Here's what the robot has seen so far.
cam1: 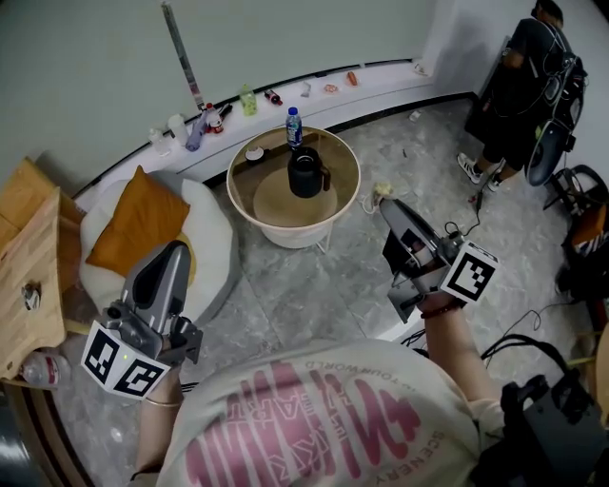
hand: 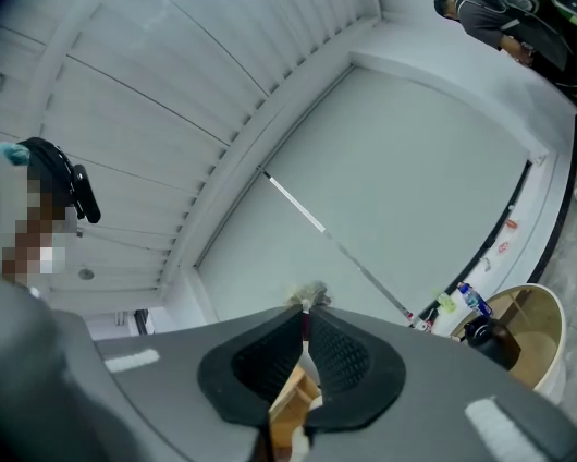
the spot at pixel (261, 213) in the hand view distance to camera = 1.78 m
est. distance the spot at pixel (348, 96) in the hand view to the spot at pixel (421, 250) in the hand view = 1.69 m
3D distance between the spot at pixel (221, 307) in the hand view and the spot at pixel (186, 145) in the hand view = 1.95 m
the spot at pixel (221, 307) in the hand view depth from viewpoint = 2.01 m
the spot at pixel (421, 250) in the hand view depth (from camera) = 0.95 m
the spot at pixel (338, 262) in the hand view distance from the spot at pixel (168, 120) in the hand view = 1.99 m
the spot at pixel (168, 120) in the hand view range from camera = 1.20 m
